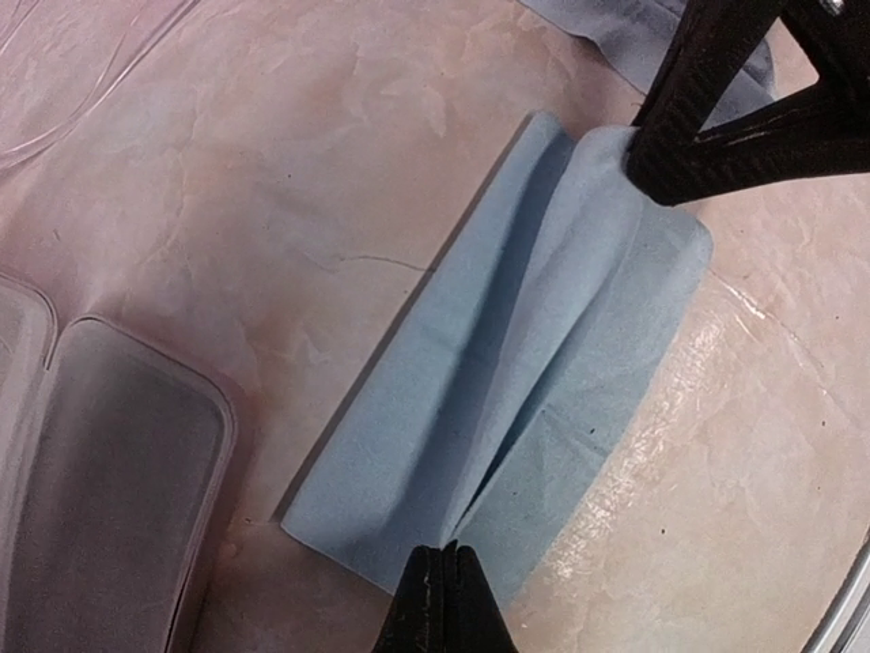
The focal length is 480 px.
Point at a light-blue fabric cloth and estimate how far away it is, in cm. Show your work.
Location: (494, 407)
Opposite edges: (415, 303), (621, 433)
Span in pixels = √((621 − 415)² + (433 − 303)²) = 244 px
Real span ≈ 6.5 cm
Depth = focal length × real span ÷ span in pixels = 480 × 6.5 ÷ 244 = 12.8 cm
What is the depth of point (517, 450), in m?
0.12
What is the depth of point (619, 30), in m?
0.14
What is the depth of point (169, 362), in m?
0.11
